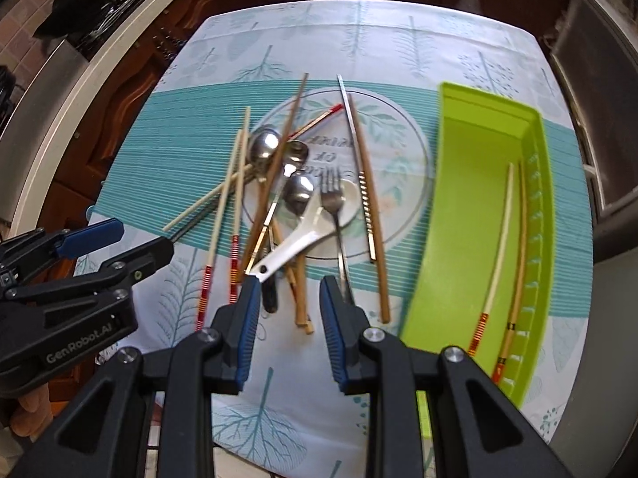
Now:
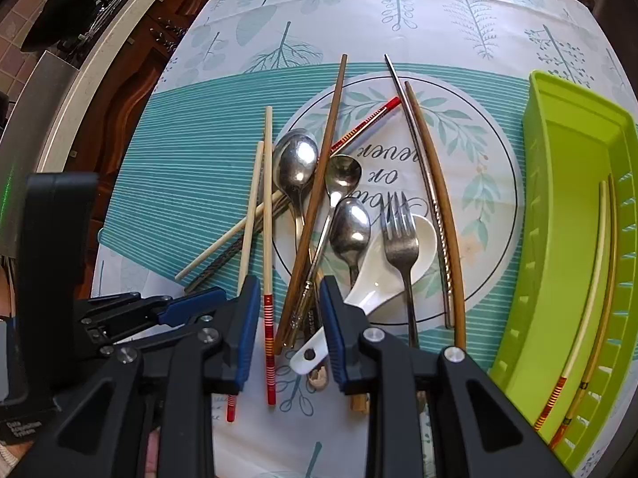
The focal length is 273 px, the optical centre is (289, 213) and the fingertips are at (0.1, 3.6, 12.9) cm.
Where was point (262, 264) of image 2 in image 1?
[233, 217]
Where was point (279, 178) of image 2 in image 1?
[250, 156]
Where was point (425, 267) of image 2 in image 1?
[351, 217]
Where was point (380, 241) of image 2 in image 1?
[319, 198]
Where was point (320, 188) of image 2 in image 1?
[278, 162]
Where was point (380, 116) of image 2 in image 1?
[326, 117]
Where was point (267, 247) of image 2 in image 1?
[238, 204]
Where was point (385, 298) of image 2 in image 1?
[320, 236]
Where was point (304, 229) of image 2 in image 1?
[264, 191]
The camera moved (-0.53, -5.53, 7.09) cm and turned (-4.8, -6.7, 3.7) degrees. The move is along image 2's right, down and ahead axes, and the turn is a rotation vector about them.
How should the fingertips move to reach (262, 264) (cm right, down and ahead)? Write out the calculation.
In image 1: (233, 217)
Lens distortion: small
Without the rotation = (233, 217) rotated by (4.8, 6.7, -3.7) degrees = (265, 197)
Disparity in y = 197 − 264 = -67 px
Pixels from centre = 197 − 213 = -16 px
Depth = (focal length × move down − pixels from centre × move ahead) ÷ disparity = (273 × (-5.53) − (-16) × 7.09) ÷ (-67) = (-1509.69 − (-113.44)) ÷ (-67) = -1396.25 ÷ (-67) = 20.8 cm
Right of the camera = (x − centre x) × depth ÷ focal length = (262 − 289) × 20.8 ÷ 273 = -2.1 cm
Down from the camera = (y − centre y) × depth ÷ focal length = (264 − 213) × 20.8 ÷ 273 = 3.9 cm
Offset = (right, down, depth) − fingertips = (-2.1, 3.9, 20.8) − (0.1, 3.6, 12.9) = (-2.2, 0.3, 7.9) cm
Would closing now pinch that exact spot? no
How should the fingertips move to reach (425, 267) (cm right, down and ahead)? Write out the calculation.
In image 1: (351, 217)
Lens distortion: too large to triangulate
Estimated depth ≈ 15.2 cm
Right of the camera ≈ 8.5 cm
Down from the camera ≈ 3.4 cm
Offset = (right, down, depth) − fingertips = (8.5, 3.4, 15.2) − (0.1, 3.6, 12.9) = (8.4, -0.2, 2.3) cm
Would closing now pinch that exact spot? no
